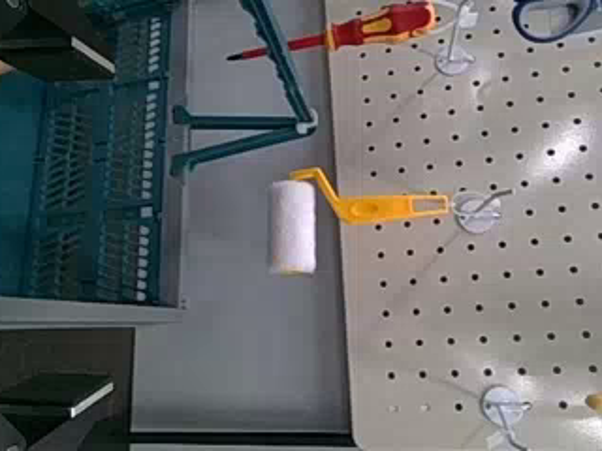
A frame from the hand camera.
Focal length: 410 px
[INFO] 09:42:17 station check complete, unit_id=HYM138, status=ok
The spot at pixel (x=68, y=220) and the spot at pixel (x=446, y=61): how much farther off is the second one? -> The spot at pixel (x=446, y=61) is farther by 0.081 m.
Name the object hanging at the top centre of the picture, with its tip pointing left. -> It is a screwdriver with a red and yellow handle.
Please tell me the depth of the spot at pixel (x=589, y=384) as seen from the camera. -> I'd say 0.341 m.
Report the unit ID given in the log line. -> The unit ID is HYM138.
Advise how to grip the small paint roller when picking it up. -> Grip it by its flat yellow handle and avoid squeezing the soft white roller sleeve.
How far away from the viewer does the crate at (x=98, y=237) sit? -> About 0.344 m.
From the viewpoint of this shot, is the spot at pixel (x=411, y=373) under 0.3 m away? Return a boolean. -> false
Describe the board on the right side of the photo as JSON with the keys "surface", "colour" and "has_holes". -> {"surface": "pegboard", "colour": "off-white", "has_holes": true}
